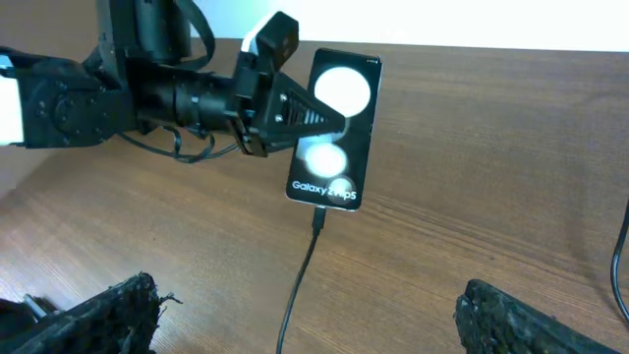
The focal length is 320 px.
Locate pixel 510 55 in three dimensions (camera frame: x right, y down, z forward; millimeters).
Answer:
(365, -221, 580)

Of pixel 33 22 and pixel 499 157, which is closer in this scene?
pixel 499 157

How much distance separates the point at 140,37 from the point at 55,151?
742 millimetres

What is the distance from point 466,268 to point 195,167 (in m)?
0.49

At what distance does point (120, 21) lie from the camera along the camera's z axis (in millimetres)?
249

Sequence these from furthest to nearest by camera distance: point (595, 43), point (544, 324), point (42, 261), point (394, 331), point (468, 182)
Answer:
point (42, 261) > point (595, 43) > point (468, 182) > point (394, 331) > point (544, 324)

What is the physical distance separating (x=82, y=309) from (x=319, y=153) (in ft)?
0.81

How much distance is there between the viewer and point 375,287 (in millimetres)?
390

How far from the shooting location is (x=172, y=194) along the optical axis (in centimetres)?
58.8

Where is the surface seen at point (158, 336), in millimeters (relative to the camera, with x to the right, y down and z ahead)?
(-206, 216, 425)

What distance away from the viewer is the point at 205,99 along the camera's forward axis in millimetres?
281

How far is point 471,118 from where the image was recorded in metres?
0.51

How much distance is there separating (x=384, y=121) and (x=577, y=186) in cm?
28.5

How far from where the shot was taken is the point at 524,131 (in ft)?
1.55

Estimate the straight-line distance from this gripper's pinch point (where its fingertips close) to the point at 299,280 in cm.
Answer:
34.3

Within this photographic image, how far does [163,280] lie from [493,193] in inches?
19.25

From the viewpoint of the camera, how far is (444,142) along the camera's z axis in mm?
499

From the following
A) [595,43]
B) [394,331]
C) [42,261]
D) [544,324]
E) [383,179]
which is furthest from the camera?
[42,261]

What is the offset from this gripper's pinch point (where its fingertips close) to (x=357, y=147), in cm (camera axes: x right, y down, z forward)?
(4.4, -6.1, 21.0)

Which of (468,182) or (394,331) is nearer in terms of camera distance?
(394,331)

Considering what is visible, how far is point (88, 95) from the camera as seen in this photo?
0.24 m

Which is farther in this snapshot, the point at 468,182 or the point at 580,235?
the point at 468,182

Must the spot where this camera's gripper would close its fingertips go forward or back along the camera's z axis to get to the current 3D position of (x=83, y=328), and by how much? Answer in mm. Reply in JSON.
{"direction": "back", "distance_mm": 30}

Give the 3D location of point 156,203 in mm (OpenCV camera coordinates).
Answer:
(-286, 50, 586)

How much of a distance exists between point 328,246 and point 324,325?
0.339 ft

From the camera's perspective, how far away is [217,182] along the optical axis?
0.58 metres

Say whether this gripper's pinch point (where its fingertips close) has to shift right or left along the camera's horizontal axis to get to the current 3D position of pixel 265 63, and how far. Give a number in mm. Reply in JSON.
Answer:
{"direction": "left", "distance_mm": 41}
